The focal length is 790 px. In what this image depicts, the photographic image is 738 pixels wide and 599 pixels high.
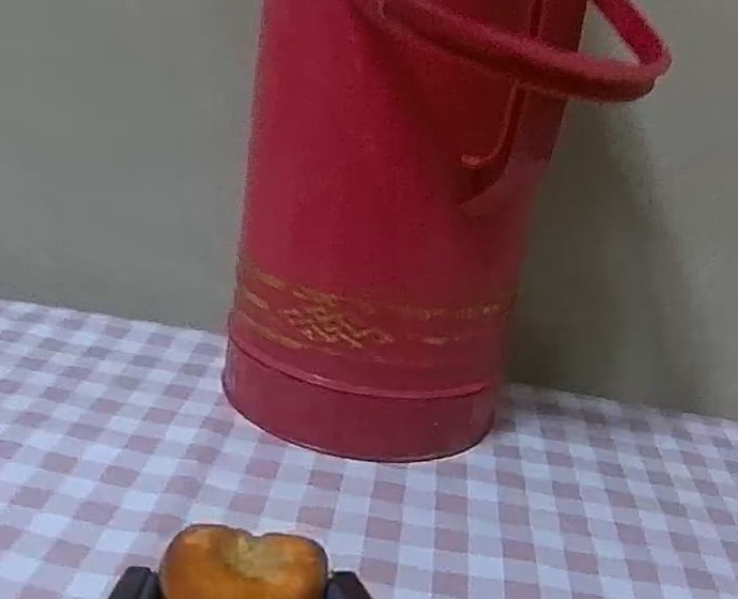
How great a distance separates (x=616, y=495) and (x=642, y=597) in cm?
8.1

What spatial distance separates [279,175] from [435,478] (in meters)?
0.162

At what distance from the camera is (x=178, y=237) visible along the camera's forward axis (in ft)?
1.730

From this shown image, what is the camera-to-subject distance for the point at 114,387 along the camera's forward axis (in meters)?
0.415

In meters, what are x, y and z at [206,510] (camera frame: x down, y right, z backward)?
(0.089, -0.068, -0.323)

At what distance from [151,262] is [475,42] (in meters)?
0.327

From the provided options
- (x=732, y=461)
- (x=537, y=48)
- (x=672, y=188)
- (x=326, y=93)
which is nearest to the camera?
(x=537, y=48)

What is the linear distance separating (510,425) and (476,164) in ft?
0.546

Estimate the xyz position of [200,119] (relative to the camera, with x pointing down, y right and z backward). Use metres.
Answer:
(-0.118, -0.106, -0.502)

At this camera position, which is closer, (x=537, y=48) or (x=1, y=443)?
(x=537, y=48)

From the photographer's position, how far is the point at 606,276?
1.656 ft

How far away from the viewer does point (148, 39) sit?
0.488 metres

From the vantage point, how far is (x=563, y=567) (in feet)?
1.065

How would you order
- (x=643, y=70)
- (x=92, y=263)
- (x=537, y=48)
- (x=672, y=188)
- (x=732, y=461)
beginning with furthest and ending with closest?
(x=92, y=263) > (x=672, y=188) > (x=732, y=461) > (x=643, y=70) > (x=537, y=48)

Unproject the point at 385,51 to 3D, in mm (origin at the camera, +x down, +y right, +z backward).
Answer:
(-104, 9, -326)

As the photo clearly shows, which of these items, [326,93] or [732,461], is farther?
[732,461]

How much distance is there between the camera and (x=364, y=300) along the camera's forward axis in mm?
365

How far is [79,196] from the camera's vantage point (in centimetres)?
52.5

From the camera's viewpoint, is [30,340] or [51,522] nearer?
[51,522]

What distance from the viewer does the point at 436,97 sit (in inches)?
13.06

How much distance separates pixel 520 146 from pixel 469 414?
145 millimetres

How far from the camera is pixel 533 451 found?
1.377 feet

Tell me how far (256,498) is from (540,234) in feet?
0.855
